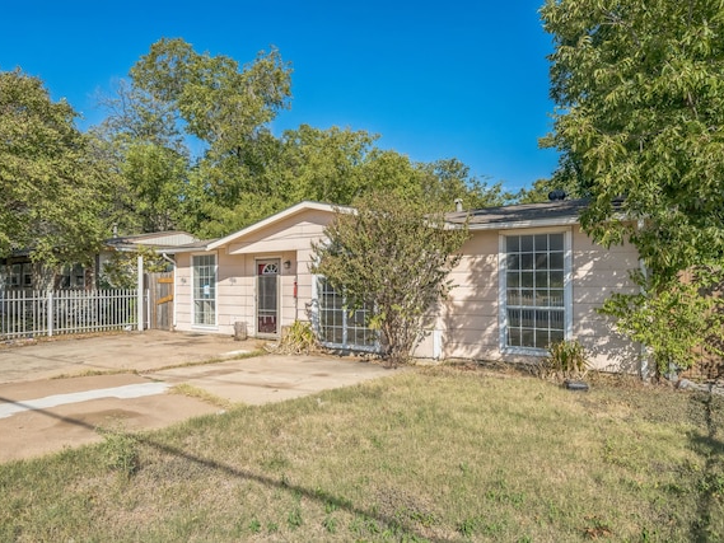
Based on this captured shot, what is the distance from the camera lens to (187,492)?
3733 millimetres

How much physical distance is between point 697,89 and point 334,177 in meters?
20.9

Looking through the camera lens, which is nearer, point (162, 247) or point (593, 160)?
point (593, 160)

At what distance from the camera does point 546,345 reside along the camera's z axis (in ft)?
28.2

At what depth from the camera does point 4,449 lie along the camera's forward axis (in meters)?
4.54

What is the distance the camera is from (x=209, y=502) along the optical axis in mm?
3590

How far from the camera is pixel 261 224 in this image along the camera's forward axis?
468 inches

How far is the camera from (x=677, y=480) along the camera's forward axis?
155 inches

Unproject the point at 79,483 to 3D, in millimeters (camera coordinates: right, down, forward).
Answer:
(-2105, 1583, 3832)

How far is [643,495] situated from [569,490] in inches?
19.2

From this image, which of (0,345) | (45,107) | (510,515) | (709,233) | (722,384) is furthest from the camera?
(45,107)

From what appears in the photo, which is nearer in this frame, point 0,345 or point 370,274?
point 370,274

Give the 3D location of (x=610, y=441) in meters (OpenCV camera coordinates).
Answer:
(2.24, 1.54, 4.73)

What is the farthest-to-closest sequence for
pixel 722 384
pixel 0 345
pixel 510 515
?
pixel 0 345
pixel 722 384
pixel 510 515

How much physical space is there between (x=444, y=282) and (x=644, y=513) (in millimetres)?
6203

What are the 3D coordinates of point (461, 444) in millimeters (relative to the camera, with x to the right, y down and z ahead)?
(895, 1565, 4717)

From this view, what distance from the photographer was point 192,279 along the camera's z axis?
14.6 meters

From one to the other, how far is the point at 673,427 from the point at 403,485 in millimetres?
3090

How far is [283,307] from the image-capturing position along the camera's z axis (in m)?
12.3

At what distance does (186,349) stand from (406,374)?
5.49 meters

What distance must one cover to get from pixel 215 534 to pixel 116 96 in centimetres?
3242

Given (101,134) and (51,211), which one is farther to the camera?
(101,134)

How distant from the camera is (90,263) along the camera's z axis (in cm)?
1705
